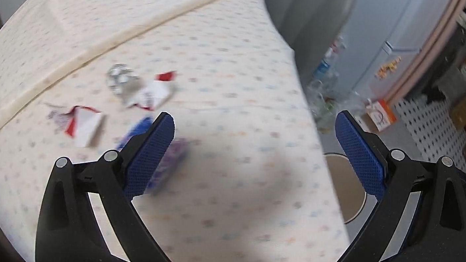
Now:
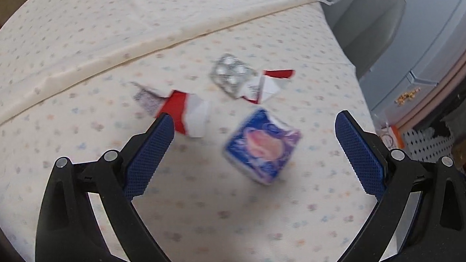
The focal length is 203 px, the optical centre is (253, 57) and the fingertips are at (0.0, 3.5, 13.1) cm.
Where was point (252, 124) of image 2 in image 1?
[137, 133]
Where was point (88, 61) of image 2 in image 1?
[23, 91]
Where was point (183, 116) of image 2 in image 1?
[74, 129]
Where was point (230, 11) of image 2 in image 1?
[143, 17]
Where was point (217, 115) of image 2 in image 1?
[113, 125]
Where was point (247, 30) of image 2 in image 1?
[158, 33]
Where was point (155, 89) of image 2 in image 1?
[66, 107]
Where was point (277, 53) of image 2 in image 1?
[186, 51]
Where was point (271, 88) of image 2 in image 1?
[160, 93]
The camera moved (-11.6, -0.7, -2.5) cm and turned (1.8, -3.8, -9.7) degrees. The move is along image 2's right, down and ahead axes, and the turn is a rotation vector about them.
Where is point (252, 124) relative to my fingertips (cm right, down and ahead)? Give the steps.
In image 1: (137, 133)
Lens distortion: too large to triangulate
Depth ≈ 19.7 cm
Right of the camera ≈ -0.1 cm
Down from the camera ≈ 6.8 cm
Offset = (right, down, depth) - fingertips = (-0.1, 6.8, 19.7) - (0.0, 3.5, 13.1) = (-0.1, 3.3, 6.6) cm
Between the fingers? no
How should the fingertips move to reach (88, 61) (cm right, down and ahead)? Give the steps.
In image 1: (23, 91)
Lens distortion: too large to triangulate
Depth ≈ 17.0 cm
Right of the camera ≈ -18.3 cm
Down from the camera ≈ 0.5 cm
Offset = (right, down, depth) - fingertips = (-18.3, 0.5, 17.0) - (0.0, 3.5, 13.1) = (-18.3, -3.0, 3.9) cm
Between the fingers? no
